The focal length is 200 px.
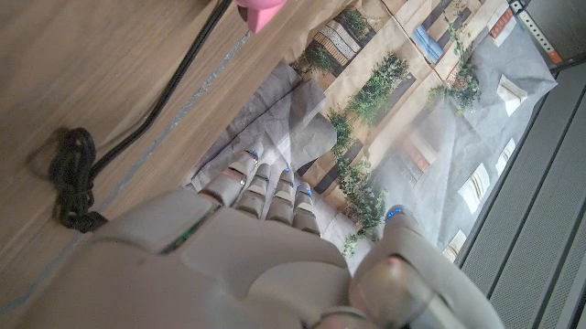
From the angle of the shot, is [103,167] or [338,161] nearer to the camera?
[103,167]

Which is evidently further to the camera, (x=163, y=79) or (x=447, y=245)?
(x=447, y=245)

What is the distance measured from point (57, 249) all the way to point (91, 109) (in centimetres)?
19.2

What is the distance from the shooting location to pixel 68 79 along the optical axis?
130 millimetres

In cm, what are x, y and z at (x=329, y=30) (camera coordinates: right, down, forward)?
(9.7, -39.2, 61.1)

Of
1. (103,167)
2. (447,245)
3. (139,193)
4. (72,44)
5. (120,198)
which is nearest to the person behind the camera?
(72,44)

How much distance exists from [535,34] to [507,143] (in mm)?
493

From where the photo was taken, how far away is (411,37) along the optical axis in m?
0.663

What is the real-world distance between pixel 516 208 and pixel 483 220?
0.476 ft

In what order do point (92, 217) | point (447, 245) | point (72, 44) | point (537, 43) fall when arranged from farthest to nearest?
point (537, 43), point (447, 245), point (92, 217), point (72, 44)

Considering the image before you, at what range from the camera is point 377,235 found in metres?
0.630

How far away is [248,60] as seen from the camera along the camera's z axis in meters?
0.375

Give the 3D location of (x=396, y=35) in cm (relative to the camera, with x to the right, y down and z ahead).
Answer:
(32.2, -40.6, 65.4)

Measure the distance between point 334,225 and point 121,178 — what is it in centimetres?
53.4

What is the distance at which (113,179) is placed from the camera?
244mm

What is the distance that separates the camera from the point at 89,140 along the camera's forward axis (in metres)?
0.154

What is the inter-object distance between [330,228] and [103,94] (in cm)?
58.5

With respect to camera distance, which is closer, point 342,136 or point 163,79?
point 163,79

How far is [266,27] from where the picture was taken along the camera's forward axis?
13.72 inches

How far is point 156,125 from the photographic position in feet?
0.816

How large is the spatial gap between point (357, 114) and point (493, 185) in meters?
0.568

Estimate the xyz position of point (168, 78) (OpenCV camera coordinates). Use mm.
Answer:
(-134, -90, 211)

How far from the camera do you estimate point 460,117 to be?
69.1 centimetres
